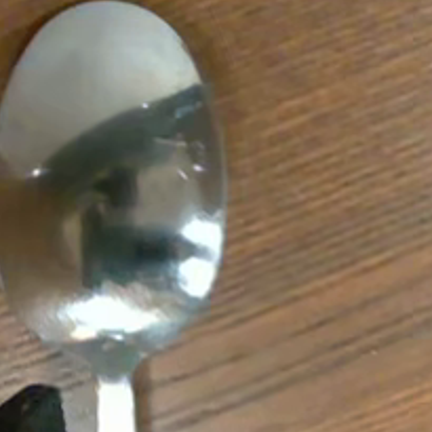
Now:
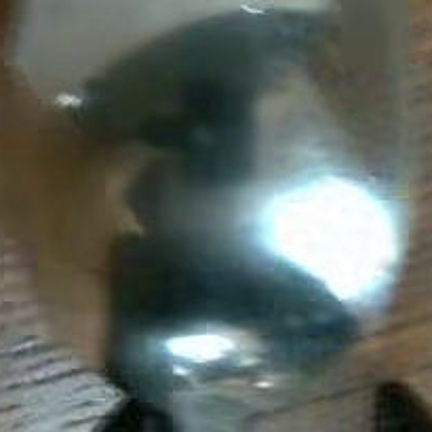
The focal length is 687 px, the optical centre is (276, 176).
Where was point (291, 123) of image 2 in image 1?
[182, 186]
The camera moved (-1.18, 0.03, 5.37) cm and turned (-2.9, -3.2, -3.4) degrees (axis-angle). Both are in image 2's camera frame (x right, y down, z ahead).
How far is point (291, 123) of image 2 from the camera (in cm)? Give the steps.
Same point in image 1: (182, 186)
Lens distortion: small
With the camera's turn undone = (182, 186) rotated by (2.9, 3.2, 3.4) degrees = (221, 147)
Shift in x = 221 - 291 = -70 px
Pixels from centre = 221 - 276 = -55 px
Depth = (focal length × move right - pixels from centre × move ahead) / shift = (687 × (-1.18) - (-55) × 5.37) / (-70) = (-810.66 - (-295.35)) / (-70) = -515.31 / (-70) = 7.4 cm
